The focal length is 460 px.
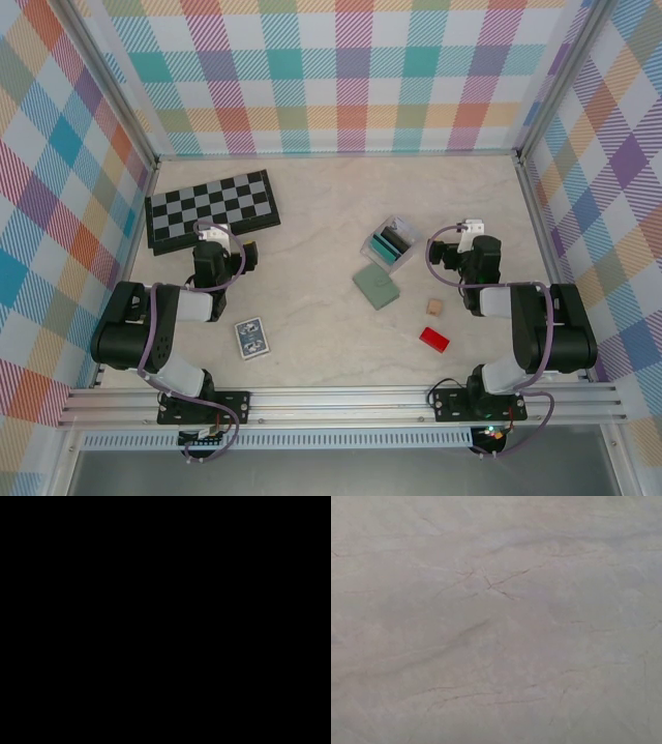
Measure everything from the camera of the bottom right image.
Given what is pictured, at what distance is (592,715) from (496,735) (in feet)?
0.125

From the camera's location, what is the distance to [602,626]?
0.698 feet

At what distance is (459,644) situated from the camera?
7.94 inches

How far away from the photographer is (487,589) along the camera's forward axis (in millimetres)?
225

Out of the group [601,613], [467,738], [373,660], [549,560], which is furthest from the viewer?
[549,560]

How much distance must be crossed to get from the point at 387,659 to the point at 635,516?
158mm

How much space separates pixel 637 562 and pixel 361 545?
141 millimetres

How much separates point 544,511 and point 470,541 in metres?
0.047

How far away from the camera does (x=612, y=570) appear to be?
0.775 ft

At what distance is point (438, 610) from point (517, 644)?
4.1 cm

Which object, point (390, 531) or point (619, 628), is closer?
point (619, 628)

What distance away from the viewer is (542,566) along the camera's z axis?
0.779 feet

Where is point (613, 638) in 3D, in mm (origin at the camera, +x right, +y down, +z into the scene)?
(49, 9, 208)

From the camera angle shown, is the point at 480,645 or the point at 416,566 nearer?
the point at 480,645

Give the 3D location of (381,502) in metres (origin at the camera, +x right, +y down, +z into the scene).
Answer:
(-0.069, -0.071, 0.270)

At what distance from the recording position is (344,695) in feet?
0.596

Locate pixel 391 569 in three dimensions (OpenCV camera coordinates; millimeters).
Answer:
(-54, -26, 232)

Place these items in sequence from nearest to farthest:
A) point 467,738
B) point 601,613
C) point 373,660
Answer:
point 467,738 → point 373,660 → point 601,613

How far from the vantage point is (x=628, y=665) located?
0.199m

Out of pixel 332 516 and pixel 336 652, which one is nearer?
pixel 336 652

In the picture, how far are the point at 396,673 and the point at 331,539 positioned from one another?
10.1cm

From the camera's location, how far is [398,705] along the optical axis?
7.10 inches

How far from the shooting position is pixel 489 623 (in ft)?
0.691
